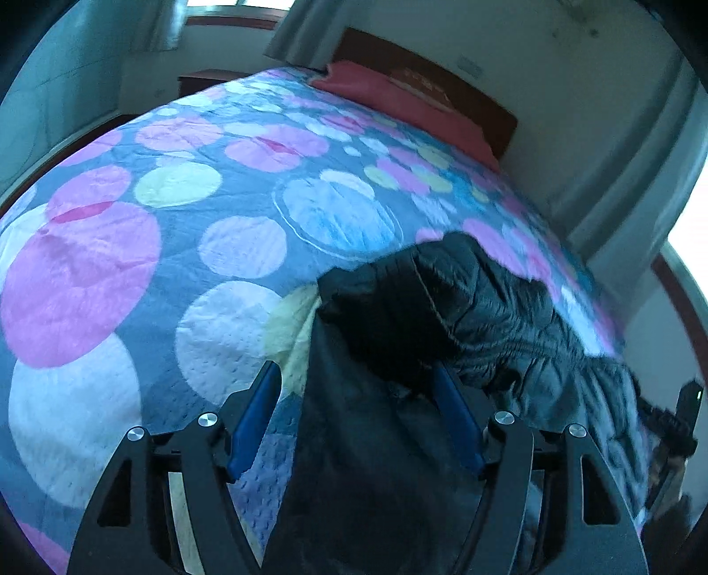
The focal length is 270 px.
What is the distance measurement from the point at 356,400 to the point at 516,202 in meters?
1.03

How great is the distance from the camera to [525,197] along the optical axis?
3.622 ft

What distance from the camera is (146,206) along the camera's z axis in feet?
0.61

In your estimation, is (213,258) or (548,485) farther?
(213,258)

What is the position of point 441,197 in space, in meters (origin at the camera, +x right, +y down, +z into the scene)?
(0.162, -0.192, 0.486)

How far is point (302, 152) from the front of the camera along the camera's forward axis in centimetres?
37.4

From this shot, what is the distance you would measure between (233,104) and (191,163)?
0.33m

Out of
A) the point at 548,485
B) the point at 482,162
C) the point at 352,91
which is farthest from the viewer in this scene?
the point at 482,162

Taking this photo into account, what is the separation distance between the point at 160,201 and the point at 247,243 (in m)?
0.10

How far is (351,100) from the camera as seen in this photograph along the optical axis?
3.004 feet

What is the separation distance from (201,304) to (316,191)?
0.21m

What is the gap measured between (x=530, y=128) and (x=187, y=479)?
1924 millimetres

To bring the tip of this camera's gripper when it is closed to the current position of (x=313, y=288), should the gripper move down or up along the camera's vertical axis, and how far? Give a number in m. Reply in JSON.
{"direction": "up", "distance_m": 0.041}

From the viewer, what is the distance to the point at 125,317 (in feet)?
0.42

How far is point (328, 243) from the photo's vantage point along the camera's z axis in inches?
10.03

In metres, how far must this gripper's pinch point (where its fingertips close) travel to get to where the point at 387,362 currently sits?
0.04

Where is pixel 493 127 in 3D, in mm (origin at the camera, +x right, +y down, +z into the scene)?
(859, -1070, 1317)

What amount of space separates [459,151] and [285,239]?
1116 millimetres

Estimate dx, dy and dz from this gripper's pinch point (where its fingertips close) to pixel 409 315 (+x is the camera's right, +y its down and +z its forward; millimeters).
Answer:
(31, -24, 26)

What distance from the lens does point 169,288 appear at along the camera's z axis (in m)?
0.15

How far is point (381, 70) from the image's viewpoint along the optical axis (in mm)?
1090

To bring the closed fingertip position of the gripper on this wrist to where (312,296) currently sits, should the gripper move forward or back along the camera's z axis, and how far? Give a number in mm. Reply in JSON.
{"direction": "forward", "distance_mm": 75}

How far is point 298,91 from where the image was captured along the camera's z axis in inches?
28.14

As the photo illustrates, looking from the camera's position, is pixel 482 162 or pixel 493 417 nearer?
pixel 493 417

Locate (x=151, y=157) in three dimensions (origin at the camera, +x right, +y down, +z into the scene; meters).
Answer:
(-0.254, -0.172, 0.230)

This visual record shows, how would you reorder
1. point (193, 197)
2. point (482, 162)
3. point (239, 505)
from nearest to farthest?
point (239, 505), point (193, 197), point (482, 162)
